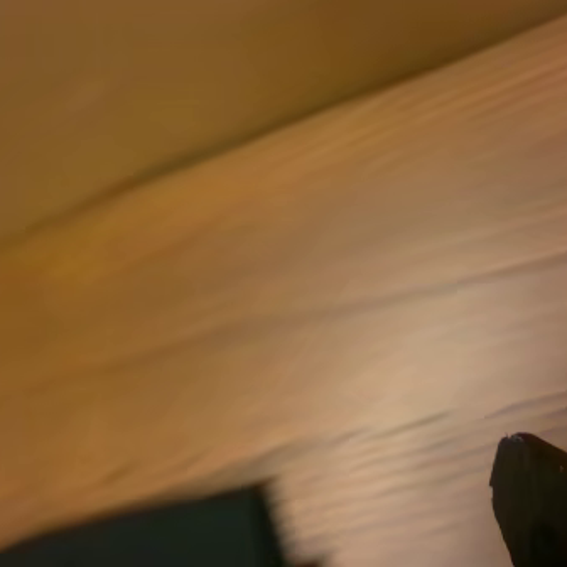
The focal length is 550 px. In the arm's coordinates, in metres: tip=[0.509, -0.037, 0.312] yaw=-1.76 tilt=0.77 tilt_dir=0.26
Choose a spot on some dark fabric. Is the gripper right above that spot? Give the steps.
Dark fabric: at (213, 532)
Spot straight below the gripper: (416, 418)
Gap right in the picture ≈ -0.154 m
Gap up in the picture ≈ -0.087 m
Picture right, in the arm's axes = (cos(yaw), sin(yaw)) = (cos(-1.76), sin(-1.76)) = (-0.188, -0.982)
Picture up, in the arm's axes = (-sin(yaw), cos(yaw)) = (0.982, -0.188)
Move = gap right × picture right + gap up × picture up = -0.154 × (-0.188, -0.982) + (-0.087) × (0.982, -0.188) = (-0.056, 0.168) m
Goal = tip + move = (0.509, -0.037) + (-0.056, 0.168) = (0.453, 0.131) m
Length of the move = √((-0.056)² + 0.168²) = 0.177 m
Lined up (within 0.02 m)? 0.177 ≥ 0.02, so no
